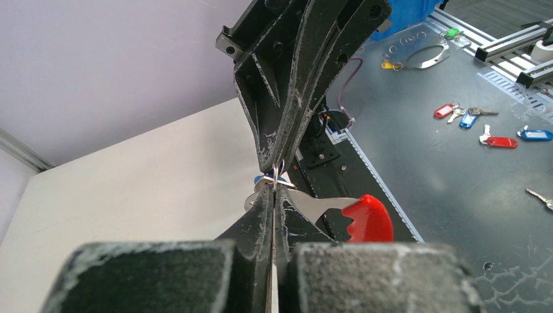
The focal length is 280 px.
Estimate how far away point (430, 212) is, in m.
0.472
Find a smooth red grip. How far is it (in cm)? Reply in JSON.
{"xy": [371, 228], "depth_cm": 16.3}
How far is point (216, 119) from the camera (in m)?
0.778
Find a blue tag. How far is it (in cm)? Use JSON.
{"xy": [469, 119], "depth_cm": 56.8}
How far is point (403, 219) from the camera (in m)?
0.474
